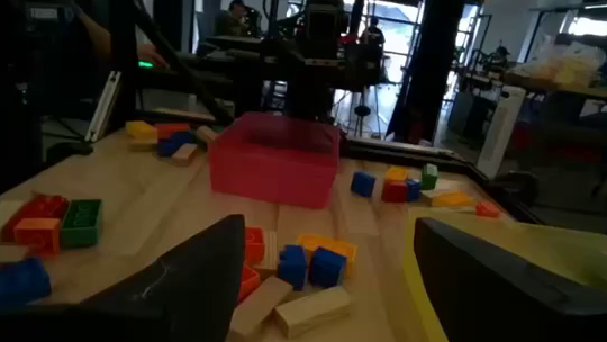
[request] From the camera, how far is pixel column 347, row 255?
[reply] 389 millimetres
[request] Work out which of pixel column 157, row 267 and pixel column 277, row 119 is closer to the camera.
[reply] pixel column 157, row 267
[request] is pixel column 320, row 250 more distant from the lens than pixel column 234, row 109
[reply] no
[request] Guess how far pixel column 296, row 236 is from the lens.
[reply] 450 millimetres
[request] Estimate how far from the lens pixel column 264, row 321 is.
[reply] 302 millimetres
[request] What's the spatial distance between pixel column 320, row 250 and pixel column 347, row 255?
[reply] 38 millimetres
